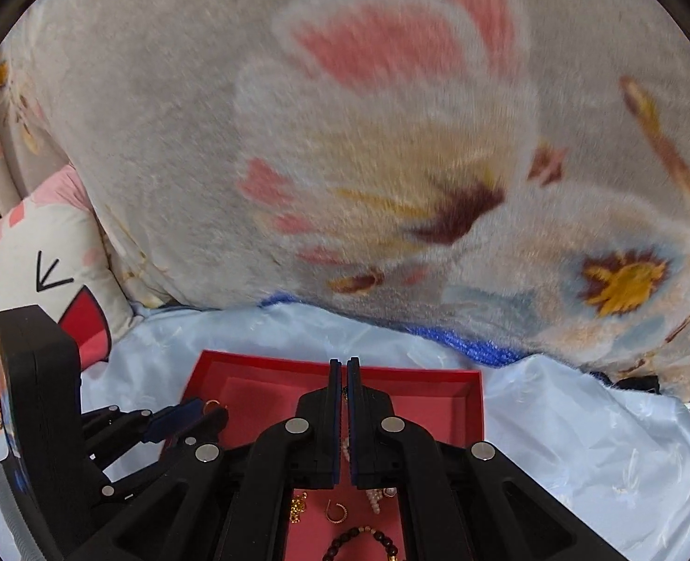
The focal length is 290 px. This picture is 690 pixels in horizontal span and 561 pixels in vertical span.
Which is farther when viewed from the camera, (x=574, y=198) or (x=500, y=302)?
(x=500, y=302)

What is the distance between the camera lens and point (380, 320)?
25.4 cm

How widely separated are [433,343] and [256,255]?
0.167 meters

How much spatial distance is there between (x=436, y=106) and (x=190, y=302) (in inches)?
14.48

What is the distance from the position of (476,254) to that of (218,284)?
26.5 cm

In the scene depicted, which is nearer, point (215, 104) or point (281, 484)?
point (281, 484)

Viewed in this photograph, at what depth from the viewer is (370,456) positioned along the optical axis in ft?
0.221

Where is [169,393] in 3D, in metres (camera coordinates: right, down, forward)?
(-0.197, 0.123, 0.260)

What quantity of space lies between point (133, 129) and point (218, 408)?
222 mm

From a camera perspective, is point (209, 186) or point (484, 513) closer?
point (484, 513)

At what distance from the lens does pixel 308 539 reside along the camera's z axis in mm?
151

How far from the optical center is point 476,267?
16.6 cm

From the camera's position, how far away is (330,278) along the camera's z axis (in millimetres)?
229

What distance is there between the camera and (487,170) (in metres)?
0.115

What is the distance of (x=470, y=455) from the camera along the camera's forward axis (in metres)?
0.060

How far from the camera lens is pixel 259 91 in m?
0.118

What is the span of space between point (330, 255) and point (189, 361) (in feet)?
0.721

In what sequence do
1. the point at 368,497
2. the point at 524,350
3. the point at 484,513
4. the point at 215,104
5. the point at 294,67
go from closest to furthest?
the point at 484,513 → the point at 294,67 → the point at 215,104 → the point at 368,497 → the point at 524,350

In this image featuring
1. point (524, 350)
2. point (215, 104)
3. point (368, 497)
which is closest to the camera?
point (215, 104)

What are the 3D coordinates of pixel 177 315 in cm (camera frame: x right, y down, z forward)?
(-22.6, 4.4, 34.1)

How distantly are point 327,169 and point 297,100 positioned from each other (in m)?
0.042

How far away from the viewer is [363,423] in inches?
3.17

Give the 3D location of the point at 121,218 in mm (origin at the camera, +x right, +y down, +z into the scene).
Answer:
(-262, -77, 258)
